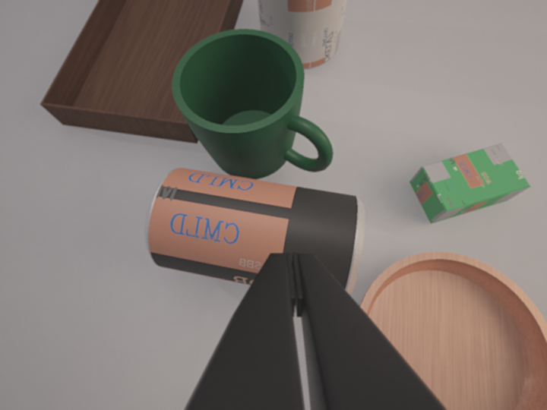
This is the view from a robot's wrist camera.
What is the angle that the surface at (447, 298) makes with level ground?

roughly 0°

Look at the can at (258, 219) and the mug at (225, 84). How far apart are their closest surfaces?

roughly 12 millimeters

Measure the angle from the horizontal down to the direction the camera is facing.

roughly 68°

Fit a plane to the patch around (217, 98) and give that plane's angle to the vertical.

roughly 6°

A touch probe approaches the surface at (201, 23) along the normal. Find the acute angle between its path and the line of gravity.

roughly 0°

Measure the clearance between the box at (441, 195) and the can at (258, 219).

roughly 56 millimeters

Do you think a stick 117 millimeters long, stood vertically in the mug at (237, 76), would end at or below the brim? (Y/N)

N

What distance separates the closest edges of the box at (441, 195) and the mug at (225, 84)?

roughly 65 millimeters

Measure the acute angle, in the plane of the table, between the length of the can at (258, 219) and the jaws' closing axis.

roughly 11°

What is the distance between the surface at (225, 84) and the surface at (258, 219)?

roughly 127 millimeters

